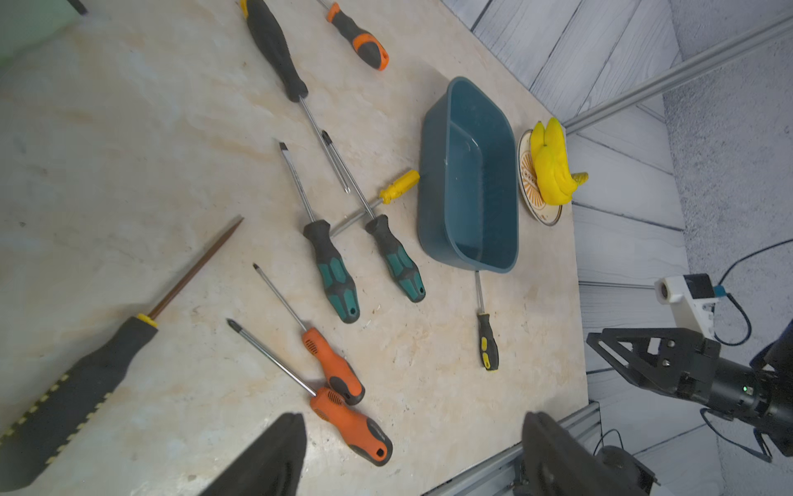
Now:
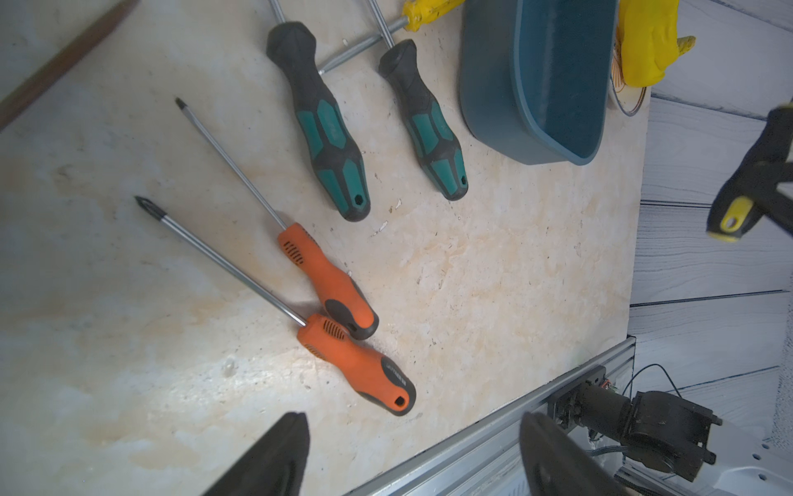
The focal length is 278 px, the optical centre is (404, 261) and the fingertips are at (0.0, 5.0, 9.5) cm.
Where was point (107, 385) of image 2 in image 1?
[195, 438]
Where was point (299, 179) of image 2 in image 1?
[315, 298]
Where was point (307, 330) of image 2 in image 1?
[317, 399]
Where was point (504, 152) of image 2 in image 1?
[452, 265]
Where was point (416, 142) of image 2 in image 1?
[389, 268]
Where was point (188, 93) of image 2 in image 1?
[259, 260]
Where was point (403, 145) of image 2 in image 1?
[381, 269]
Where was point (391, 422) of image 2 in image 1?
[375, 476]
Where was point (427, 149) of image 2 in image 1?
[396, 273]
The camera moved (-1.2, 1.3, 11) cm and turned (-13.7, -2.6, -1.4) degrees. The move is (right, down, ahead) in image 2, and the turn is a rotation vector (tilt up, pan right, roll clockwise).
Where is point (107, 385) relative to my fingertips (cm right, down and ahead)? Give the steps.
In image 1: (195, 438)
Lens distortion: small
Corrected for the turn = (195, 438) rotated by (13.7, 2.6, 1.4) degrees = (232, 348)
Parallax in x = 232 - 107 = 125 px
Pixels from centre = 232 - 404 = -172 px
Depth = (focal length * move right - pixels from centre * move ahead) / parallax = (278 * (-1.2) - (-172) * 11) / 125 = (-333.6 - (-1892)) / 125 = 1558.4 / 125 = 12.5 cm
Right of the camera ~ -13.5 cm
Down from the camera ~ 5.2 cm
Offset = (right, down, depth) - fingertips = (-13.5, 5.2, 12.5) - (0.0, 5.0, 9.5) = (-13.5, 0.2, 3.0) cm
Between the fingers? no
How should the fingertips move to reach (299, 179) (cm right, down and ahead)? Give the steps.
In image 1: (315, 298)
Lens distortion: small, but non-square pixels can throw off triangulation
Estimated depth ~ 17.2 cm
Right of the camera ~ -6.6 cm
Down from the camera ~ -4.8 cm
Offset = (right, down, depth) - fingertips = (-6.6, -4.8, 17.2) - (0.0, 5.0, 9.5) = (-6.6, -9.8, 7.7) cm
Between the fingers? no
